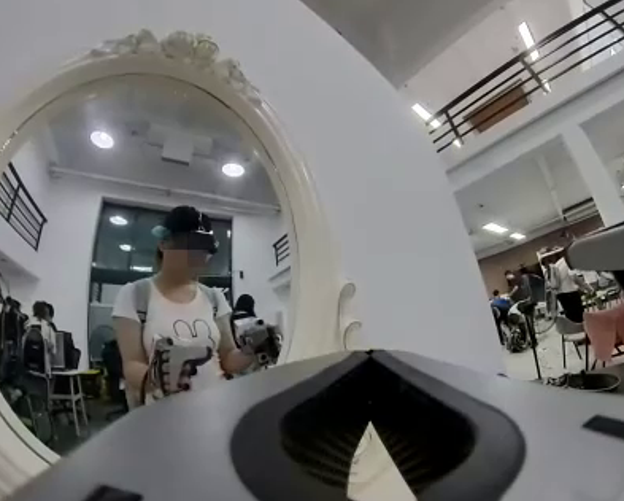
What's the camera depth reading for the spot at column 218, row 97, in meters? Leave out the unit.
Answer:
0.389
What's the camera depth reading for the spot at column 407, row 314, in meters? Leave out the unit.
Answer:
0.479
What's the camera depth reading for the spot at column 567, row 334, in meters? Leave out the unit.
Answer:
1.962
What's the camera depth reading for the spot at column 175, row 73, in meters? Leave out the unit.
Answer:
0.345
